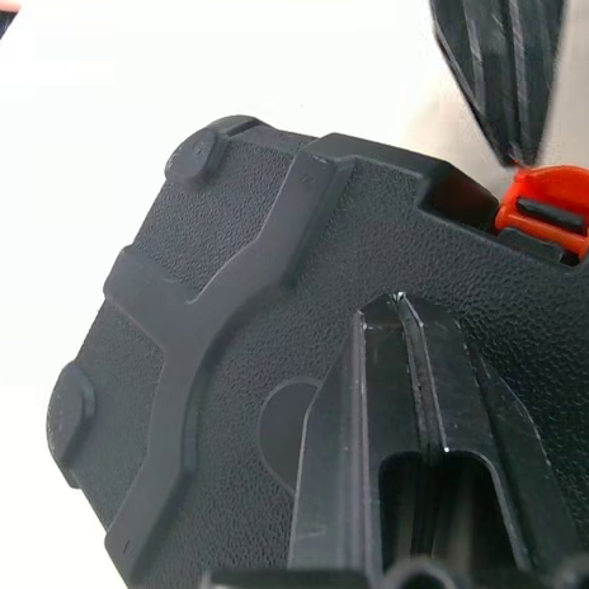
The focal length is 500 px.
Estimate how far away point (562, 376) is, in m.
0.087
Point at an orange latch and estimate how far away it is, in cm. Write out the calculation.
Location: (562, 205)
Opposite edges: (558, 242), (582, 168)
Size in pixels = √((582 - 558)² + (242 - 168)²) = 78 px
True size ≈ 1.7 cm
Depth = focal length · true size / size in pixels = 500 · 1.7 / 78 = 10.9 cm
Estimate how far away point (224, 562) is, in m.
0.110
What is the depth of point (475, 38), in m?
0.109
